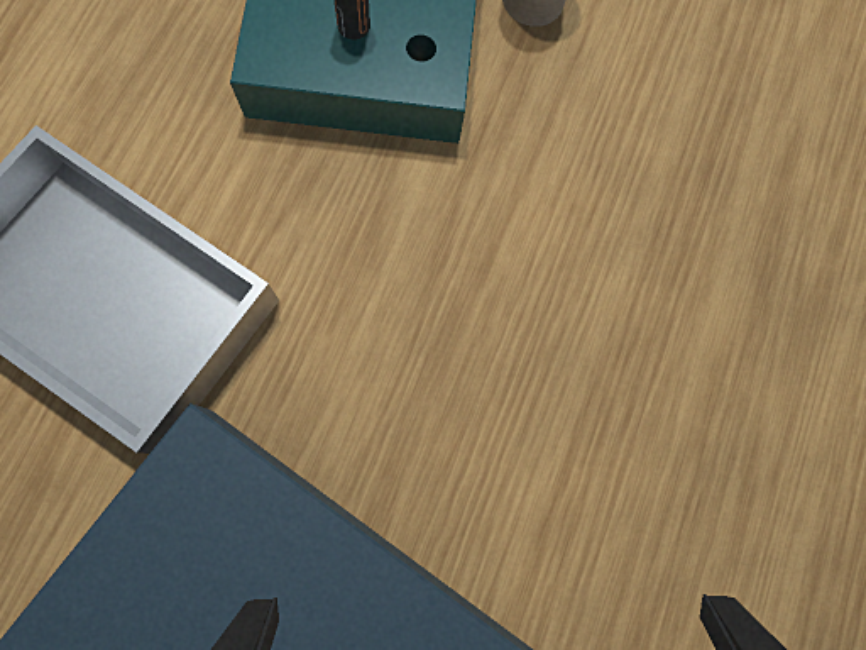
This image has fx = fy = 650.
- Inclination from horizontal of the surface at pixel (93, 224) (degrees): 0
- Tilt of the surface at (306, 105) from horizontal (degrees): 90
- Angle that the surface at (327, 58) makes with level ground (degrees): 0
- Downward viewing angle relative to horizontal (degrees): 77
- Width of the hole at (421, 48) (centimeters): 1
